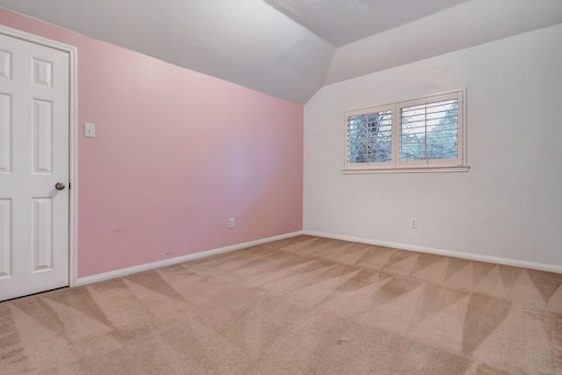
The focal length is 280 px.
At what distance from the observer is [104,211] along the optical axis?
2.53 m

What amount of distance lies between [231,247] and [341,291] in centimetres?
172

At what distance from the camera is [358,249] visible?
153 inches

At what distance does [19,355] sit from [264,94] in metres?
3.74

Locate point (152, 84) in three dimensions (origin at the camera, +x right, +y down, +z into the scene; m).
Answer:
(-1.34, -1.07, 2.85)

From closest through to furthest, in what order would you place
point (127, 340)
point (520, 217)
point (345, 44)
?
point (127, 340), point (520, 217), point (345, 44)

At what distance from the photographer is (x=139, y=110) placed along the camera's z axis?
2751 mm

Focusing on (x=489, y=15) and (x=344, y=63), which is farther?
(x=344, y=63)

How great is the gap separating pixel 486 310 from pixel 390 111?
270 cm

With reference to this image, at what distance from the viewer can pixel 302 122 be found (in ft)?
16.2

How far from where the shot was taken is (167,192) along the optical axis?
9.87ft

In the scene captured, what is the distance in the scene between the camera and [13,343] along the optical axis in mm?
1536

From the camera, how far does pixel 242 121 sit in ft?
12.6

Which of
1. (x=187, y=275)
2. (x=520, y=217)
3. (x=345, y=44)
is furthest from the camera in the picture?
(x=345, y=44)

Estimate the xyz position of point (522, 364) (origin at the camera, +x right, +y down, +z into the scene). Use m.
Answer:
(1.21, 0.90, 1.55)

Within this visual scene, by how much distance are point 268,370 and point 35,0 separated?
9.92 feet

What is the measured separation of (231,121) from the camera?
370 cm

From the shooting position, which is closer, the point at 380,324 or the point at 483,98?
the point at 380,324

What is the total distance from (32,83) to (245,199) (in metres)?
2.54

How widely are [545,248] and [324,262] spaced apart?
2220 millimetres

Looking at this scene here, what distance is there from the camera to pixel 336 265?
3.16 m

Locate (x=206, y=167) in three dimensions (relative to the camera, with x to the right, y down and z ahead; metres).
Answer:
(-0.92, -0.25, 3.40)

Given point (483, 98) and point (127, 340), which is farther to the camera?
point (483, 98)
